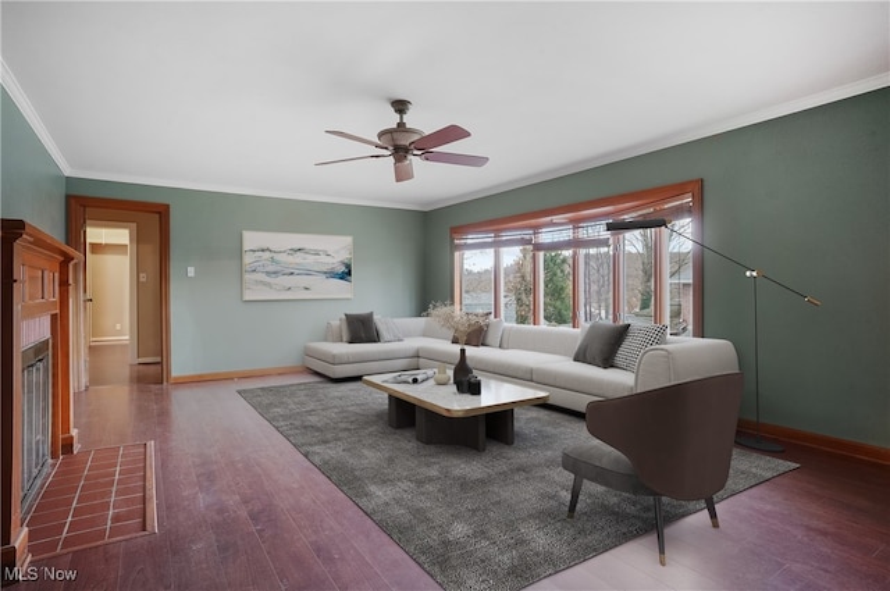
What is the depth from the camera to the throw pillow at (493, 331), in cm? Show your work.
Edges: (497, 318), (491, 347)
True span across the line of sight ≈ 36.2 cm
Span in pixels = √((497 - 491)² + (347 - 318)²) = 30 px
Focal length ≈ 490 px
Depth = focal length · true span / span in pixels = 490 · 36.2 / 30 = 591.3 cm
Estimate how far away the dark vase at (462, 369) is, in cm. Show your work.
Edges: (464, 346), (460, 392)
True span across the line of sight ≈ 36.2 cm
Span in pixels = √((464 - 460)² + (392 - 346)²) = 46 px
Depth = focal length · true span / span in pixels = 490 · 36.2 / 46 = 385.6 cm
